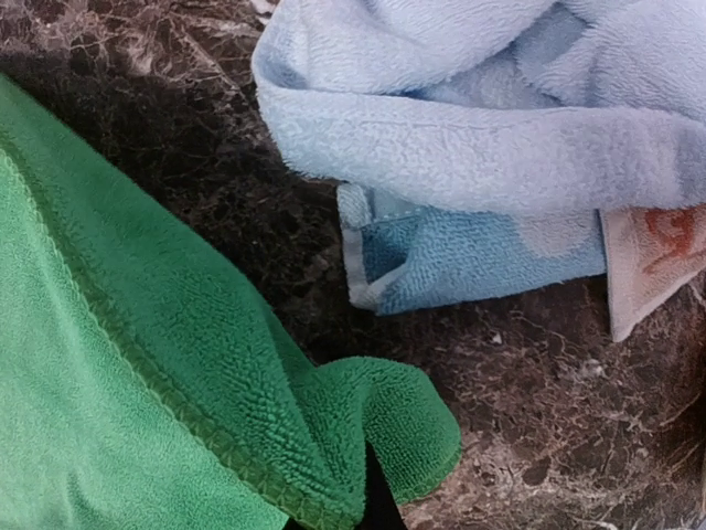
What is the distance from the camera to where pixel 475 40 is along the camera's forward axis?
84 mm

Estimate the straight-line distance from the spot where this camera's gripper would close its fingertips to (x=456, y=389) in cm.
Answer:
5.8

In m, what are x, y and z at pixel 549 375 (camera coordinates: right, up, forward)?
(0.086, -0.045, 0.136)

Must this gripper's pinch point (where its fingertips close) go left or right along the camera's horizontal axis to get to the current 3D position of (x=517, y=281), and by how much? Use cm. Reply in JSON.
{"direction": "right", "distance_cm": 5.6}

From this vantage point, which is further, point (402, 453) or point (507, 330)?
point (507, 330)

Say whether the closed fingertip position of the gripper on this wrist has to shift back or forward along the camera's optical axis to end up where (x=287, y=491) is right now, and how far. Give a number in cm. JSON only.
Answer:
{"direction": "back", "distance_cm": 3.2}

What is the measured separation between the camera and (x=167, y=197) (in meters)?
0.115

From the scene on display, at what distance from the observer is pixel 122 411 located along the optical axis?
0.117 m

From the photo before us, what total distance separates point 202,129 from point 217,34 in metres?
0.035

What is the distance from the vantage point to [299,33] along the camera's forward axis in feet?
0.323

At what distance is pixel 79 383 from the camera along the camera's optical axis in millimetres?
117

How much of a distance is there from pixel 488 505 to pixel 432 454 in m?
0.073

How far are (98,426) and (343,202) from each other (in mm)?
127

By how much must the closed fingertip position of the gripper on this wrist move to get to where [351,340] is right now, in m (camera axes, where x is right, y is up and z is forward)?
(0.002, 0.027, 0.033)

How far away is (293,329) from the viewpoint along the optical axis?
0.125 meters

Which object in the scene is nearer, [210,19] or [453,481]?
[210,19]

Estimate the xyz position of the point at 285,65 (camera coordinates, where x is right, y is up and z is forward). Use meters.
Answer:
(-0.017, 0.059, 0.099)

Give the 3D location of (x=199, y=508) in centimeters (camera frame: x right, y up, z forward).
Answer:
(-5.8, -9.7, 12.3)

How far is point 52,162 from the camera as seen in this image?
0.088 m

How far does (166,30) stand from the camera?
106 millimetres

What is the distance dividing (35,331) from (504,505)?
0.221 m

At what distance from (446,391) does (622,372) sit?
3.71 inches

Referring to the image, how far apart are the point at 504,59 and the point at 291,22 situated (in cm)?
6.7

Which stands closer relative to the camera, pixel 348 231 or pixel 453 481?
pixel 348 231

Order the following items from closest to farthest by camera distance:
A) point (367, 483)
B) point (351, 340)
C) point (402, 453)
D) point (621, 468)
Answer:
1. point (367, 483)
2. point (402, 453)
3. point (351, 340)
4. point (621, 468)

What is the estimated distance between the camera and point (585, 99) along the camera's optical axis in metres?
0.087

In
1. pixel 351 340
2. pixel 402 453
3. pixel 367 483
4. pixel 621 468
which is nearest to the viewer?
pixel 367 483
